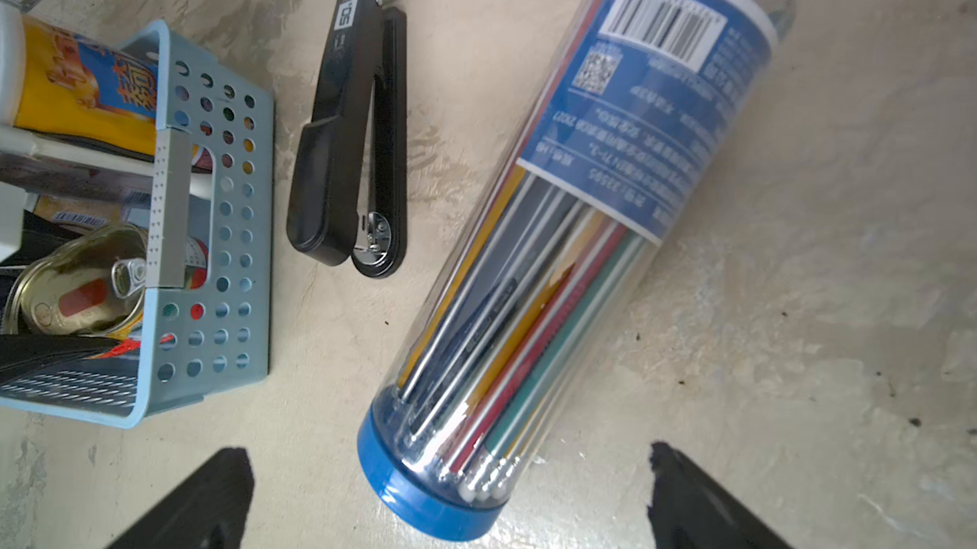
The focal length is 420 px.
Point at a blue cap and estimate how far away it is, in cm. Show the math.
Pixel: (448, 520)
Opposite edges: (357, 446), (483, 533)
Apparent size = sqrt((483 - 357)^2 + (533 - 446)^2) = 153 px
True size: about 5.6 cm
Distance from the camera = focal length * true size / apparent size = 420 * 5.6 / 153 = 15.4 cm
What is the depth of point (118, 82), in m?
0.224
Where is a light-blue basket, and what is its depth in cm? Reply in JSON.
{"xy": [214, 111], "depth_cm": 26.6}
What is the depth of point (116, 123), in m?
0.223
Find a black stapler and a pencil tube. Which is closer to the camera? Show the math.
Black stapler: at (348, 216), depth: about 20.7 cm
Pencil tube: at (677, 28), depth: about 12.7 cm
Compare the depths: 12.7 < 20.7
Closer to the camera: pencil tube
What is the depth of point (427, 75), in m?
0.250
